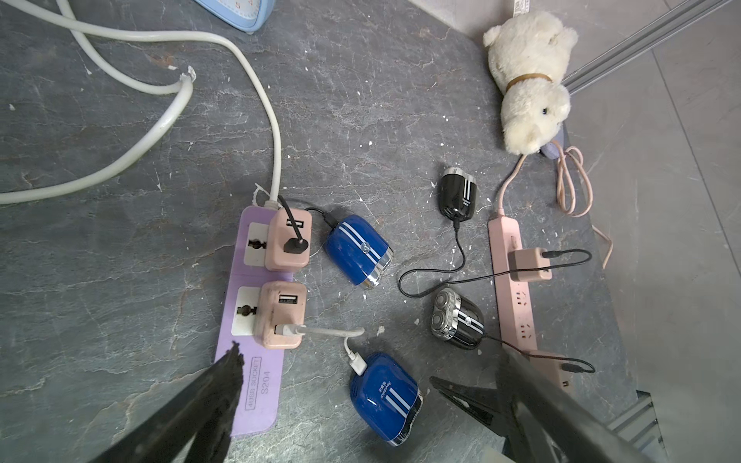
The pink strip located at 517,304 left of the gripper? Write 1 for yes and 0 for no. 0
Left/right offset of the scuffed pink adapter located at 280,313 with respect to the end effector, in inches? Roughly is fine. left: 2
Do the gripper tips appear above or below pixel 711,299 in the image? below
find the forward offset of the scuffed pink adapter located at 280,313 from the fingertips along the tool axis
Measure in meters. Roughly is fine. 0.06
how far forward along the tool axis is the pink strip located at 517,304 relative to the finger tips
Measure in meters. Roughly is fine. 0.22
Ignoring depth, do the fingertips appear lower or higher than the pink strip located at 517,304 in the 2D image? lower
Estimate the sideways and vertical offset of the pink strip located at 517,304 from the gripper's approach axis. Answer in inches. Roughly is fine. right: 8, then down: 7
